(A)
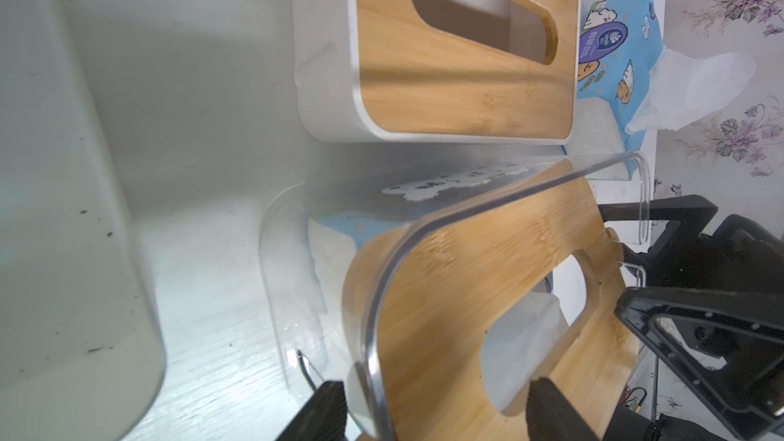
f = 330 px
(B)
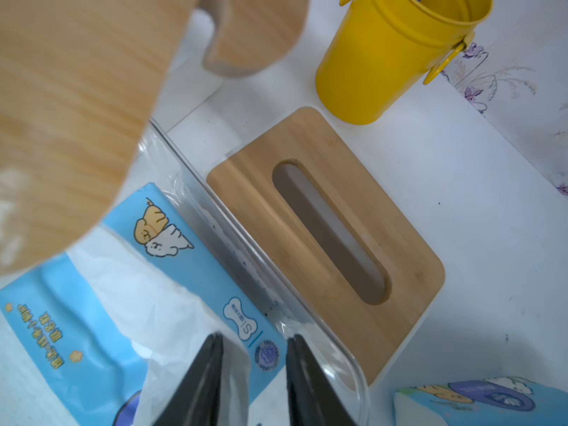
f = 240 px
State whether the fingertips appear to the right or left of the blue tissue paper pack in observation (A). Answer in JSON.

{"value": "left"}

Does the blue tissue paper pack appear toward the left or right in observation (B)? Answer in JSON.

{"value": "left"}

